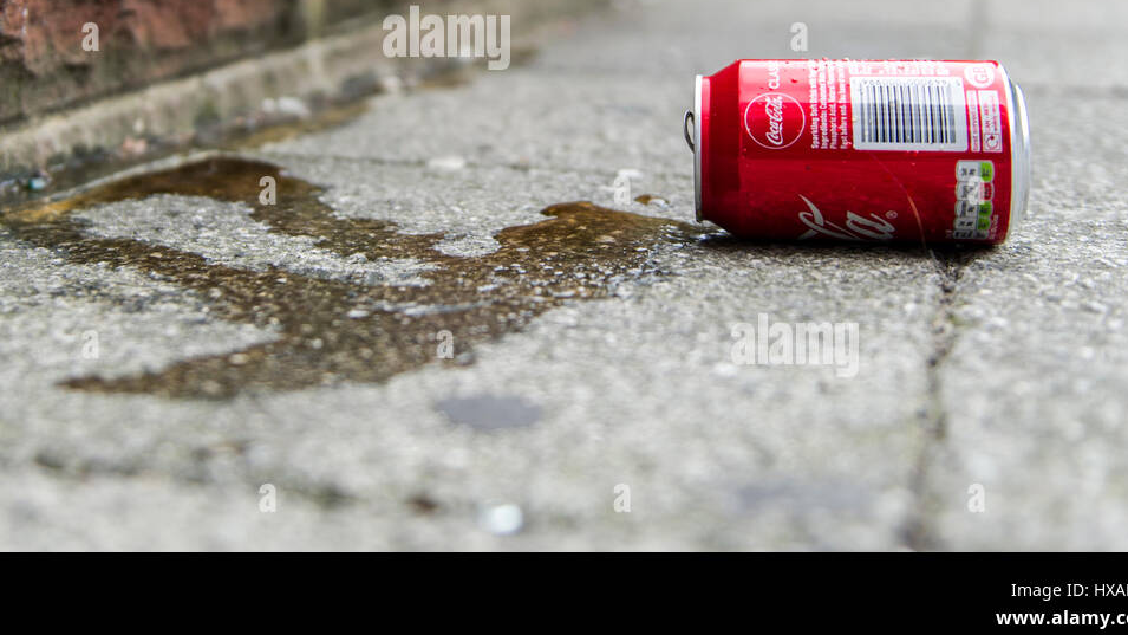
Q1. teleop here, will the red coca-cola can at pixel (x=860, y=149) fit between the pads at 3.2 centimeters open?
(A) No
(B) Yes
A1. A

Q2. Counting whichever dimension is longest, which is bigger, the red coca-cola can at pixel (x=860, y=149) or the barcode on can at pixel (x=908, y=114)?
(A) the red coca-cola can
(B) the barcode on can
A2. A

Q3. How far from the barcode on can at pixel (x=908, y=114) is the red coca-cola can at pixel (x=860, y=149)?
A3. 2.1 centimeters

